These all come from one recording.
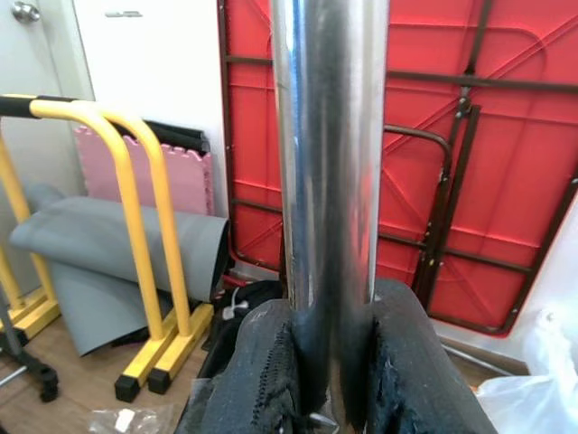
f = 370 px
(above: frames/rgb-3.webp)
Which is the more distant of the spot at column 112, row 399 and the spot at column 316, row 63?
The spot at column 112, row 399
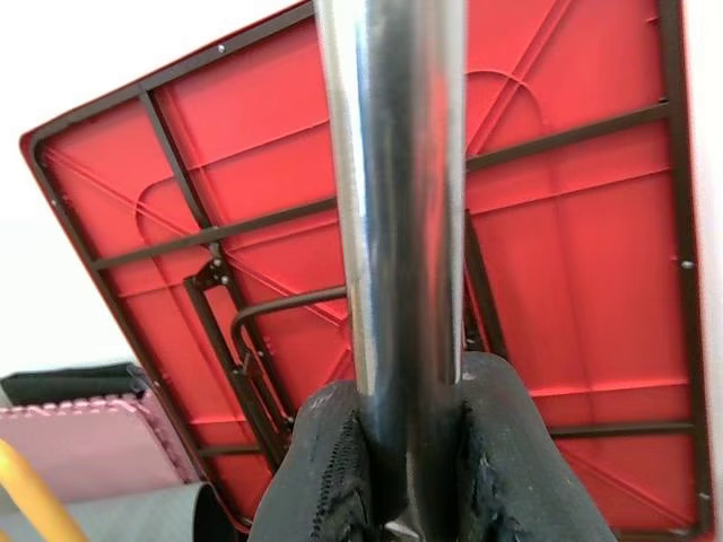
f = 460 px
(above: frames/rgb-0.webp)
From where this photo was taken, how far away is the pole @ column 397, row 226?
8.8 centimeters
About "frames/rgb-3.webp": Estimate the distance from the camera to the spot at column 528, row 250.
87.0 centimeters
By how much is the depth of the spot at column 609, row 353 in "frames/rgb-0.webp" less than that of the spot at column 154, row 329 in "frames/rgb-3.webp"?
46.5 centimeters
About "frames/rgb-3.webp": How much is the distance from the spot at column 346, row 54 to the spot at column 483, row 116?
81.4 centimeters
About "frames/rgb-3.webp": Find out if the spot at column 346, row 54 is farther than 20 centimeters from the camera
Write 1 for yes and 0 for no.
0
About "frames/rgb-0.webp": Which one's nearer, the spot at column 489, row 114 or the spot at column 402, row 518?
The spot at column 402, row 518
